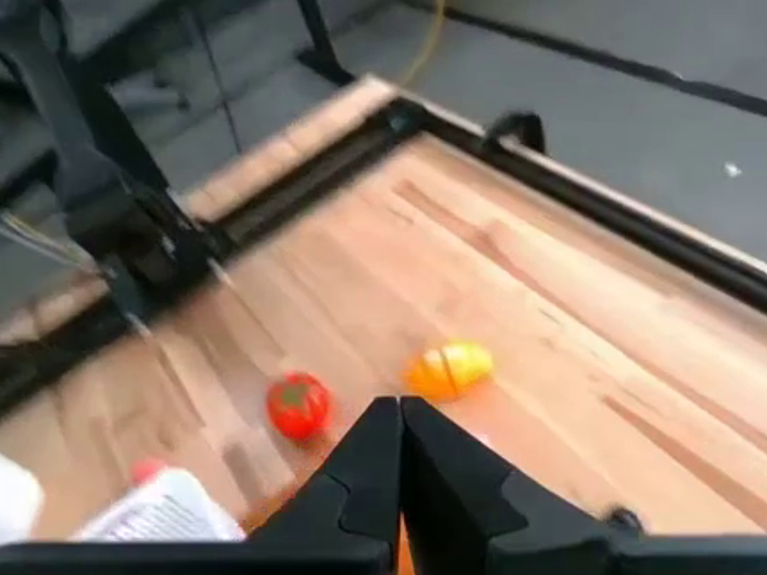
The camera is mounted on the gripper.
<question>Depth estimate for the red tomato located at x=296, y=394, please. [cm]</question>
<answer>roughly 47.2 centimetres</answer>
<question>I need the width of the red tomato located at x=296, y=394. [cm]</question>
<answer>roughly 5.4 centimetres</answer>
